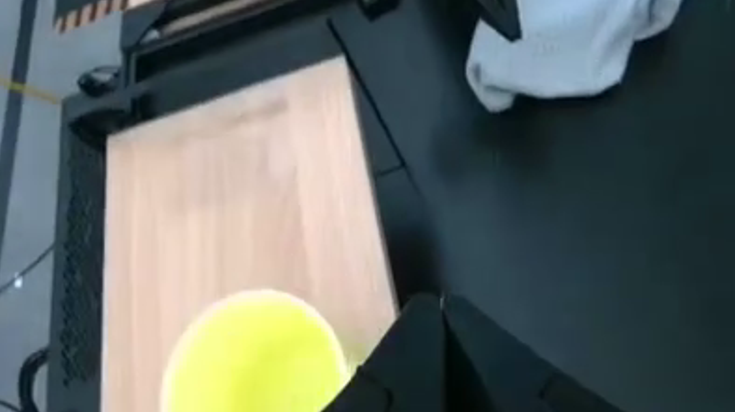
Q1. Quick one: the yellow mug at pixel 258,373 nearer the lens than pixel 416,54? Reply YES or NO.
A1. YES.

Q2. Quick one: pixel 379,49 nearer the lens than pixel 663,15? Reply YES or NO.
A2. NO.

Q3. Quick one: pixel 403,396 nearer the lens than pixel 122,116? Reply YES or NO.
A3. YES.

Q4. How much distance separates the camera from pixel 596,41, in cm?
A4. Roughly 50.0 cm.

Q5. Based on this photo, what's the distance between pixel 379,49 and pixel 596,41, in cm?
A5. Roughly 21.2 cm.

